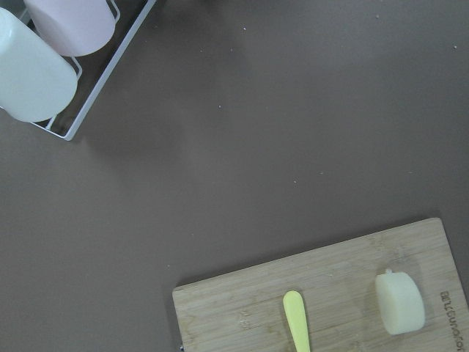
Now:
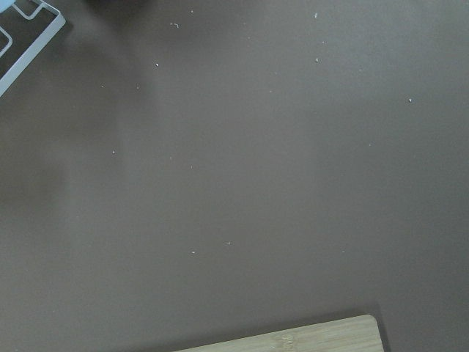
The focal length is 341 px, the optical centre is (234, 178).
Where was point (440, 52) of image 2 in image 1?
out of view
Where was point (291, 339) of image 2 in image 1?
[380, 238]
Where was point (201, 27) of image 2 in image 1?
out of view
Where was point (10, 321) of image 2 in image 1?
[161, 244]
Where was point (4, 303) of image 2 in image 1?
[153, 232]
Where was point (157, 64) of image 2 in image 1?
[244, 29]
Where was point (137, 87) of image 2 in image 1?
[231, 50]
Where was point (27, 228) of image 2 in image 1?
[160, 173]
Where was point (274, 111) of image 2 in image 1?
[346, 63]
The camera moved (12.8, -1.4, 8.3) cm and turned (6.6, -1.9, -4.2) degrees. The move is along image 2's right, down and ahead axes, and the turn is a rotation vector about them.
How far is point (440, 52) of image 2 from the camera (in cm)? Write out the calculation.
Same point in image 1: out of view, so can't triangulate
Depth by eye: about 39.7 cm
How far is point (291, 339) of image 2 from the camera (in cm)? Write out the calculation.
Same point in image 1: (380, 238)
Lens distortion: small
Corrected for the turn = (380, 238) rotated by (-6.6, 1.9, 4.2) degrees = (392, 292)
Parallax in x = 392 - 291 = 101 px
Pixels from centre = 392 - 234 = 158 px
Depth = (focal length * move right - pixels from centre * move ahead) / parallax = (341 * 12.8 - 158 * 8.3) / 101 = (4364.8 - 1311.4) / 101 = 3053.4 / 101 = 30.2 cm
